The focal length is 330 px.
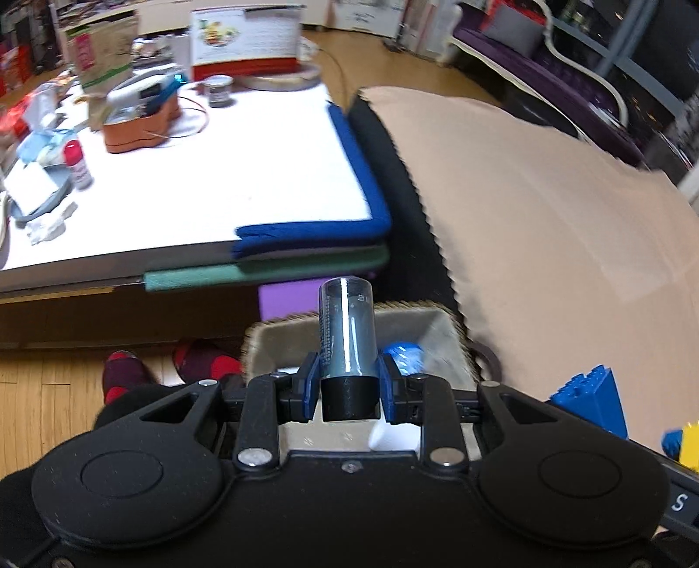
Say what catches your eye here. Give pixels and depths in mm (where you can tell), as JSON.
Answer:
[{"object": "clear vial", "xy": [347, 334]}, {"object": "woven basket", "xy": [441, 326], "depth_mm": 349}]

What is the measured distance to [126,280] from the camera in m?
0.369

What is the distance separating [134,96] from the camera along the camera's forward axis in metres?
0.385

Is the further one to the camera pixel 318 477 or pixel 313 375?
pixel 313 375

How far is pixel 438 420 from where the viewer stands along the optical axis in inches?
2.94

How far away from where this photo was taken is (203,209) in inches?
15.50

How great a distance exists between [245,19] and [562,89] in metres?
1.519

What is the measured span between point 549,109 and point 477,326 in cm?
137.4

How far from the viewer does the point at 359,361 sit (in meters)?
0.131

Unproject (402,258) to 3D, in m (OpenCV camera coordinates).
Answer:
(0.068, -0.037, 0.447)

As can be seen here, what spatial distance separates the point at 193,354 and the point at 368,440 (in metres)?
0.350

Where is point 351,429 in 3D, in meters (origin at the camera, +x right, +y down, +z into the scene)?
(-0.001, 0.161, 0.339)

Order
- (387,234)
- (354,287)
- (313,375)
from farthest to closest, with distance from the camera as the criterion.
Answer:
(387,234)
(354,287)
(313,375)

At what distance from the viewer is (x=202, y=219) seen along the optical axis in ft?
1.259

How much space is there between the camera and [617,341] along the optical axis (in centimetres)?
29.5

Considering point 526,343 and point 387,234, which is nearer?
point 526,343

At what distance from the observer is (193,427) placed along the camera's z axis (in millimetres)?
67

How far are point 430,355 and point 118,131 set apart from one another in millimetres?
582
